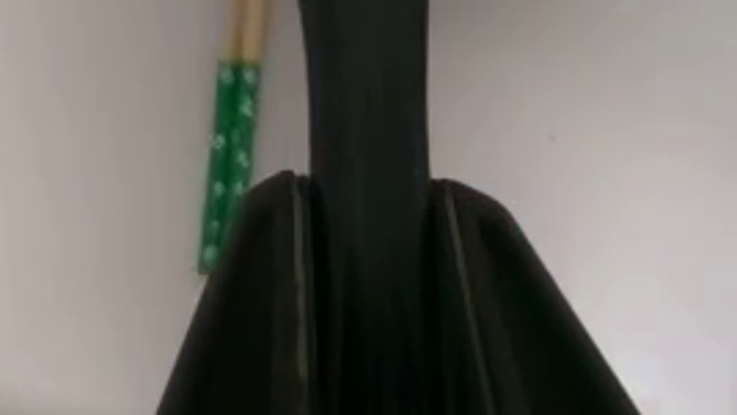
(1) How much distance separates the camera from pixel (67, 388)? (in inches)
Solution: Maybe 12.7 in.
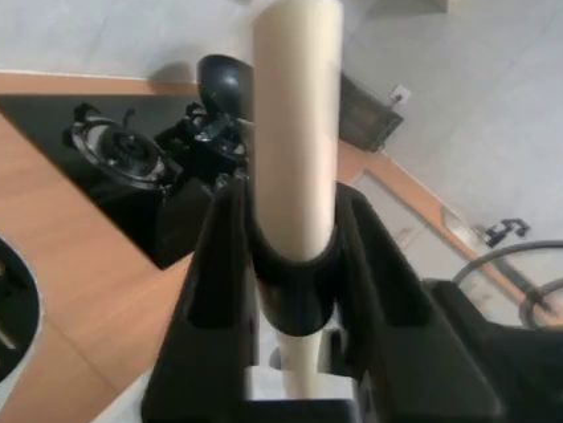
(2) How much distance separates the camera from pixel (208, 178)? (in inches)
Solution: Maybe 37.3 in.
